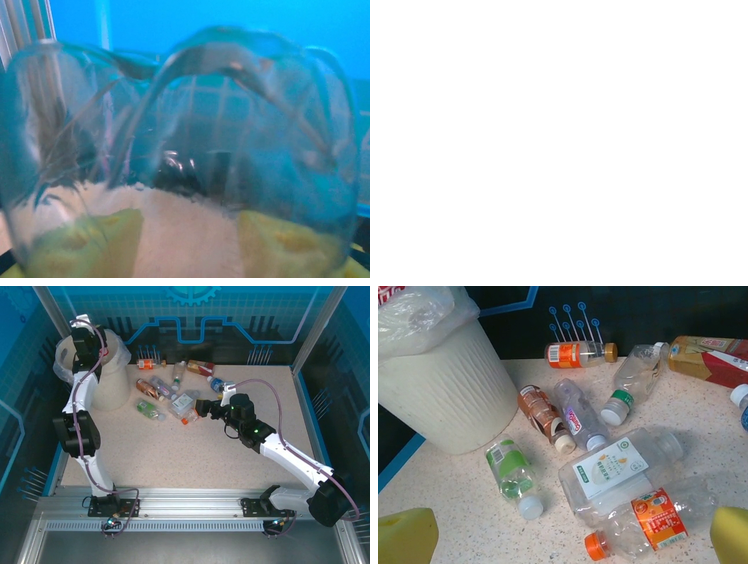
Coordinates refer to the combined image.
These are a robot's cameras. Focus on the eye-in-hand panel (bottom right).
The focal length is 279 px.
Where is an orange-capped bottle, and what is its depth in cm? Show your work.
Position in the image: (653, 519)
Edge pixels: (587, 551), (714, 494)
Size in the image = √((714 - 587)² + (551 - 494)²) = 139 px
Actual size ≈ 15.6 cm
Depth = focal length · actual size / size in the image = 279 · 15.6 / 139 = 31.3 cm
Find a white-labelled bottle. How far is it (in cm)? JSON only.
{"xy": [617, 469], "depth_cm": 35.8}
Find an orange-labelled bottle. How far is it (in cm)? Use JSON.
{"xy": [579, 353], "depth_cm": 59.4}
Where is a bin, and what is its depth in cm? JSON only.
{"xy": [432, 394], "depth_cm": 46.3}
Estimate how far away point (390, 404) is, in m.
0.475
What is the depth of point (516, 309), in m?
0.645
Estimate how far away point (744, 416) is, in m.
0.352
